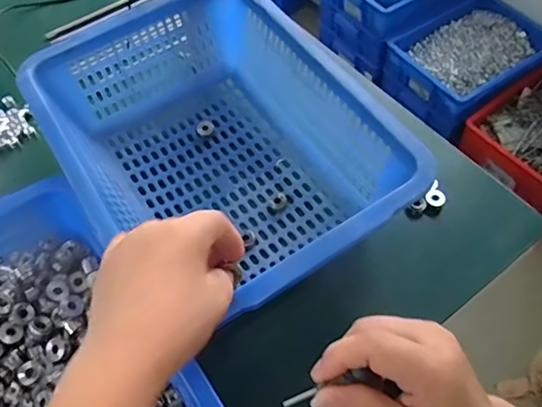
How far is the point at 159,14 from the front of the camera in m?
0.568

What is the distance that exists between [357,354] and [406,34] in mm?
1447

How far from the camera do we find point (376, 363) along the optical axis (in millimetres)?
283

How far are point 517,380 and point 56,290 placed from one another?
105.8 centimetres

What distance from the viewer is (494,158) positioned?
4.585 ft

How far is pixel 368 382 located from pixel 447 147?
359 millimetres

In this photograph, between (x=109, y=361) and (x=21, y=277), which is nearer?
(x=109, y=361)

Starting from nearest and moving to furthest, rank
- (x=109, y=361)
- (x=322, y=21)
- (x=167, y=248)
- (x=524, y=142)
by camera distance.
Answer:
(x=109, y=361)
(x=167, y=248)
(x=524, y=142)
(x=322, y=21)

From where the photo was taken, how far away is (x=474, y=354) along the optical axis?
1.192 m

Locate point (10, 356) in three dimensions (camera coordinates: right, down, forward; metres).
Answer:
(-0.221, 0.129, 0.430)

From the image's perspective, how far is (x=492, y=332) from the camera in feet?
3.795

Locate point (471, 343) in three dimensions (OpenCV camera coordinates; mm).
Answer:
(469, 327, 1191)

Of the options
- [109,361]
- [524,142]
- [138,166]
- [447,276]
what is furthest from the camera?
[524,142]

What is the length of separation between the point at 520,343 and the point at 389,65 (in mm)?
889

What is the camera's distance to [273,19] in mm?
537

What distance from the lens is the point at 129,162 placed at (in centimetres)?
58.6

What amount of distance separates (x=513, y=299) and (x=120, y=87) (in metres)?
0.930

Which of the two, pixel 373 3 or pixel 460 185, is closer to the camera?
pixel 460 185

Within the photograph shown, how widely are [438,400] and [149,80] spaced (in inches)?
18.57

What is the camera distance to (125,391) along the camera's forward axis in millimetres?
251

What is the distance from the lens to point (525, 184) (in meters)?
1.304

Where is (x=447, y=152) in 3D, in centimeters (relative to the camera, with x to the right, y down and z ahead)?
(20.1, -5.8, 58.1)

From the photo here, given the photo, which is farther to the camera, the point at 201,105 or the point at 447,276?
the point at 201,105
